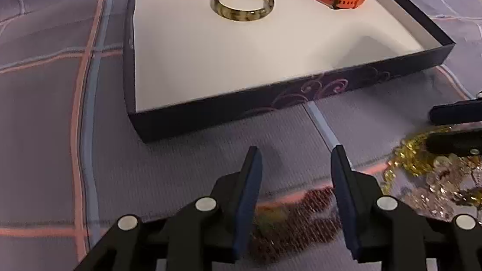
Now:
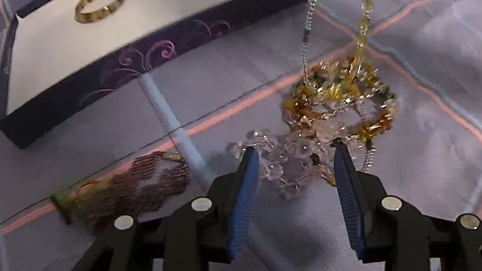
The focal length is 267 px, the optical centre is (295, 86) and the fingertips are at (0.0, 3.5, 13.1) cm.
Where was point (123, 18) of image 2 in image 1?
[274, 29]
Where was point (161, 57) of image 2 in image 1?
[332, 91]
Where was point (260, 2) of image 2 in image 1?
[415, 62]
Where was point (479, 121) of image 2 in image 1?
out of view
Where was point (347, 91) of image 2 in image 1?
[469, 159]
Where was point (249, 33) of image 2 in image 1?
[400, 85]
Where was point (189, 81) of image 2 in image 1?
[356, 122]
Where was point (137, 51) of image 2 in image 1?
[319, 83]
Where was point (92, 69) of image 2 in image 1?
[273, 88]
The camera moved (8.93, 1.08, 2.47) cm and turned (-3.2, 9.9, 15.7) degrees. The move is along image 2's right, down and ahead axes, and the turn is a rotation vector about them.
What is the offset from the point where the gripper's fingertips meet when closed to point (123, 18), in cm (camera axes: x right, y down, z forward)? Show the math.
Match in image 1: (274, 29)
Lens distortion: too large to triangulate
Depth by eye ≈ 21.1 cm
Right of the camera ≈ -16.6 cm
Down from the camera ≈ -6.5 cm
Offset = (right, down, depth) - fingertips = (-16.6, -6.5, 21.1) - (0.0, 3.5, 13.1) = (-16.6, -10.0, 8.0) cm
Would the fingertips close on that exact spot? no
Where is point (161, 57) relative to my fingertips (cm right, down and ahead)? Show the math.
Match in image 1: (332, 91)
Lens distortion: too large to triangulate
Depth by eye ≈ 17.7 cm
Right of the camera ≈ -9.8 cm
Down from the camera ≈ -2.2 cm
Offset = (right, down, depth) - fingertips = (-9.8, -2.2, 17.7) - (0.0, 3.5, 13.1) = (-9.8, -5.7, 4.6) cm
Would the fingertips close on that exact spot? no
